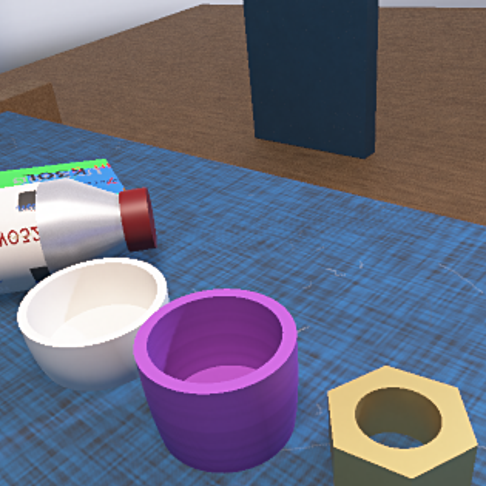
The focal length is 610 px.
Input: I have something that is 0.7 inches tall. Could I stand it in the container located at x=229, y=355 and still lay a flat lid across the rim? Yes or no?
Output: yes
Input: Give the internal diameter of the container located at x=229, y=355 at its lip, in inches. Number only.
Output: 1.7
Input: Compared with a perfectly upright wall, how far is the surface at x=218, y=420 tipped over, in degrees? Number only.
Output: 1
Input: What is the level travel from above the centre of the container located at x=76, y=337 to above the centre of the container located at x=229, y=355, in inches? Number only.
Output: 2.7
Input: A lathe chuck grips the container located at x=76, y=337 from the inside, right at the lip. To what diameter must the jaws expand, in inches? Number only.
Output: 2.1
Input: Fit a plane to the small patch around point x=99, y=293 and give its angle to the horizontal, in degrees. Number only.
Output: 82
